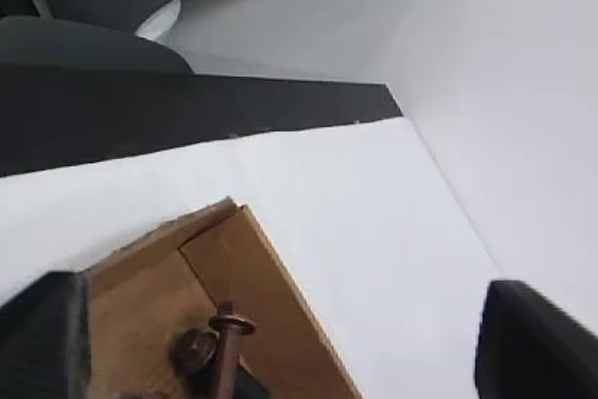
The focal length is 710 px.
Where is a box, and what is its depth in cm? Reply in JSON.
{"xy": [158, 288], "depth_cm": 30.3}
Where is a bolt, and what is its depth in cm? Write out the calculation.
Position in the image: (233, 324)
Opposite edges: (232, 304), (232, 398)
Apparent span = 398 − 304 = 94 px
True span ≈ 3.5 cm
Distance from the camera = focal length × true span / apparent span = 710 × 3.5 / 94 = 26.4 cm
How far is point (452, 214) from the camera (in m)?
0.697
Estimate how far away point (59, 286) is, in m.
0.108
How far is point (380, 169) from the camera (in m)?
0.602
